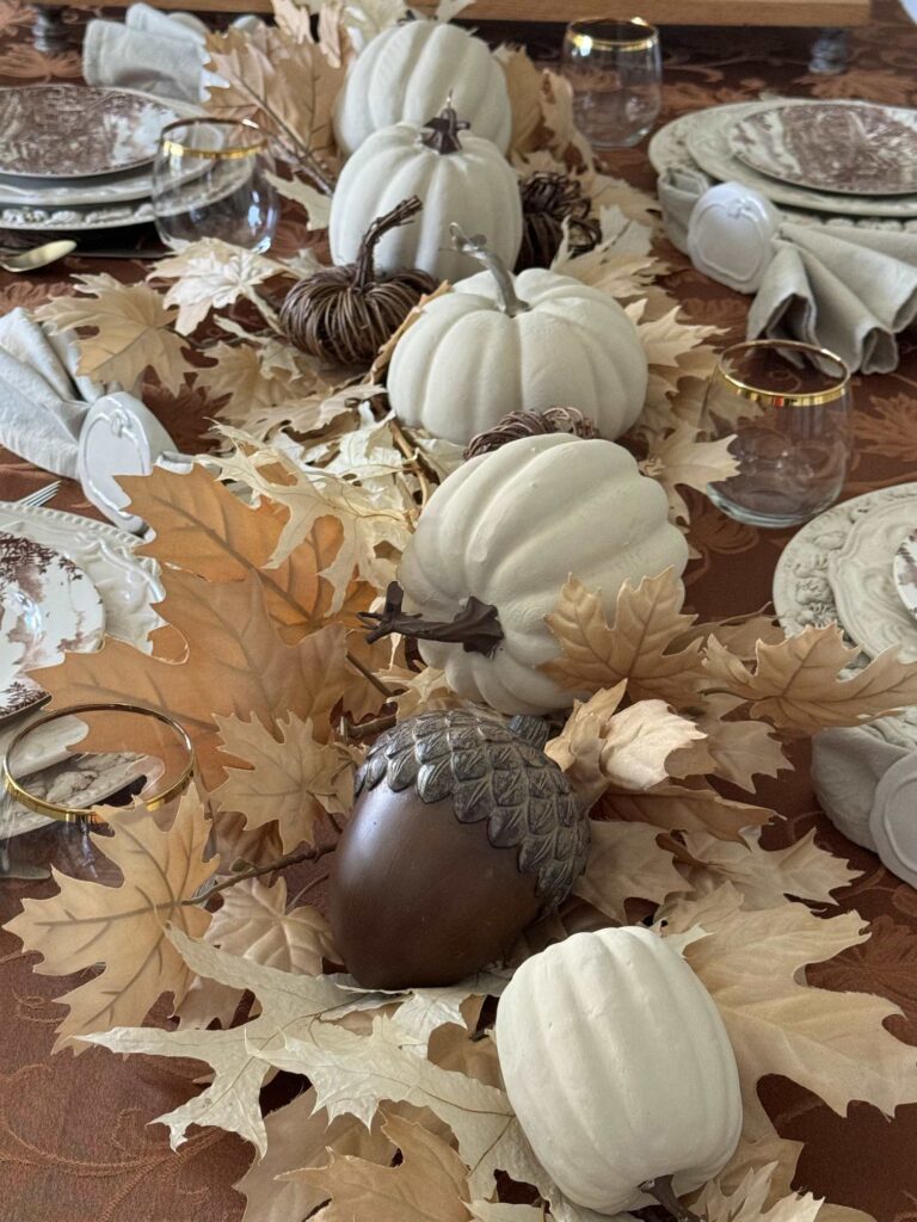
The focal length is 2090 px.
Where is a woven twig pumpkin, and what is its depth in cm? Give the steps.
Pixel: (355, 301)
Edge pixels: (303, 351), (420, 204)
Size in pixels = sqrt((420 - 303)**2 + (351 - 204)**2) = 188 px
Physical size ~ 12.2 cm
Distance from the camera = focal length * physical size / size in pixels = 2090 * 12.2 / 188 = 135.6 cm
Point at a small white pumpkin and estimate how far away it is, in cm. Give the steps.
Pixel: (530, 557)
Edge pixels: (430, 662), (626, 452)
Size in pixels = sqrt((626 - 430)**2 + (662 - 452)**2) = 287 px
Physical size ~ 14.2 cm
Distance from the camera = focal length * physical size / size in pixels = 2090 * 14.2 / 287 = 103.4 cm
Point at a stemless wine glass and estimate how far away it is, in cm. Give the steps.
Pixel: (779, 430)
Edge pixels: (779, 525), (781, 340)
Size in pixels = sqrt((781 - 779)**2 + (525 - 340)**2) = 185 px
Physical size ~ 11.4 cm
Distance from the camera = focal length * physical size / size in pixels = 2090 * 11.4 / 185 = 128.8 cm
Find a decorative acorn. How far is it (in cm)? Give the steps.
Pixel: (451, 851)
Edge pixels: (365, 987), (522, 735)
Size in pixels = sqrt((522 - 365)**2 + (987 - 735)**2) = 297 px
Physical size ~ 12.8 cm
Distance from the camera = focal length * physical size / size in pixels = 2090 * 12.8 / 297 = 90.1 cm
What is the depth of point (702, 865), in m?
0.977
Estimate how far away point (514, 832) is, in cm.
89.8
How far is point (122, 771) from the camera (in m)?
0.992
